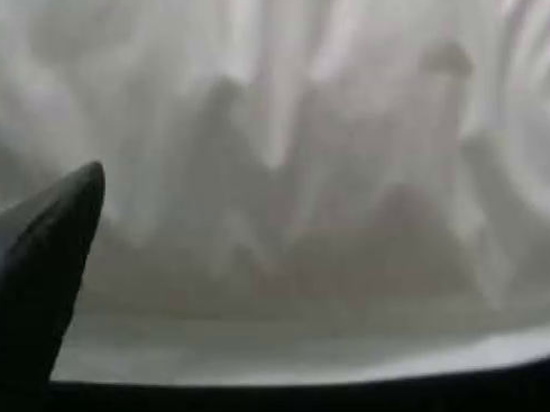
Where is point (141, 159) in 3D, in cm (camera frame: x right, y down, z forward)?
(-8.1, -2.1, 33.7)

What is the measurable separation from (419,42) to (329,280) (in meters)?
0.123

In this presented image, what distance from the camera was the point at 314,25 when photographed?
325mm

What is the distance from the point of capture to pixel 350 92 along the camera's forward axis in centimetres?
32.4

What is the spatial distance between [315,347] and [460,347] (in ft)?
0.304

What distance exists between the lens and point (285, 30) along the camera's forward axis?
1.064 ft

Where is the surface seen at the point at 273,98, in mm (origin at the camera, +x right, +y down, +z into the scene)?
(-1, -48, 325)

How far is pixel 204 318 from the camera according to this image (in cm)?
37.0

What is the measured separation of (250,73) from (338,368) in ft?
0.503

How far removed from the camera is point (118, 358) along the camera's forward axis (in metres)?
0.384

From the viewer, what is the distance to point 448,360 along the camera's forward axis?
34.4 cm

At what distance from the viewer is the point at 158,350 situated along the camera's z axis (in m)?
0.379

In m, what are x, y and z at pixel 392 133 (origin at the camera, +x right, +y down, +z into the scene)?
(0.070, -0.033, 0.325)

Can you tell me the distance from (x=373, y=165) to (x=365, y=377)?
0.104 metres

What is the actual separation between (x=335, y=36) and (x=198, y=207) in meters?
0.114

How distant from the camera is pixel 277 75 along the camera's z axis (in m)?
0.324

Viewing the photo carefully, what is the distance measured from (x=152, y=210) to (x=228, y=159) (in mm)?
55

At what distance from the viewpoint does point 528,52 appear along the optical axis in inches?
12.92
